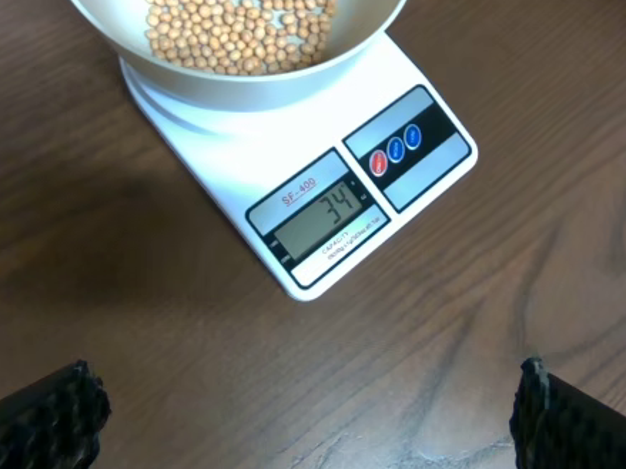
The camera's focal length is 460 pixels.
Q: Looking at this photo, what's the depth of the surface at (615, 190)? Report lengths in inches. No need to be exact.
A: 13 in
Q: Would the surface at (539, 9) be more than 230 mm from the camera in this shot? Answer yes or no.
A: Yes
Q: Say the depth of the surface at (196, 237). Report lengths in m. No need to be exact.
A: 0.28 m
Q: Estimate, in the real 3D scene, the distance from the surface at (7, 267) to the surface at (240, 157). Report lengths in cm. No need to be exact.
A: 15 cm
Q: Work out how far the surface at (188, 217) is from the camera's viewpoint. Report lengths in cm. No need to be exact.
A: 28 cm
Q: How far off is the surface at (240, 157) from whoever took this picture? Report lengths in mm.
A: 267 mm
